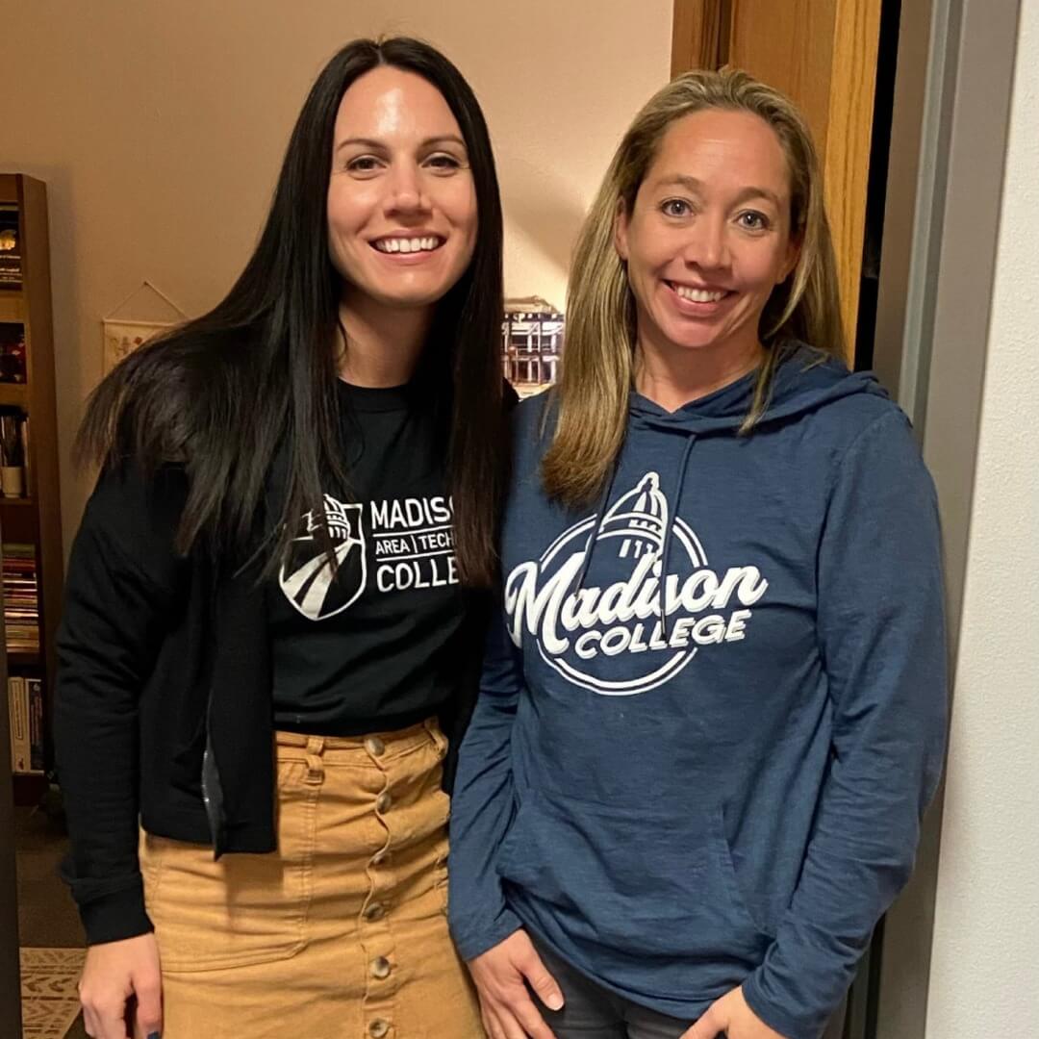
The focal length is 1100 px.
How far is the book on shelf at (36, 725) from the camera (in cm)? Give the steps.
Opposite edges: (37, 679), (38, 771)
Real size ~ 28.6 cm
Apparent size = sqrt((38 - 37)**2 + (771 - 679)**2) = 92 px
Distance from the camera = focal length * real size / apparent size = 1100 * 28.6 / 92 = 342.0 cm
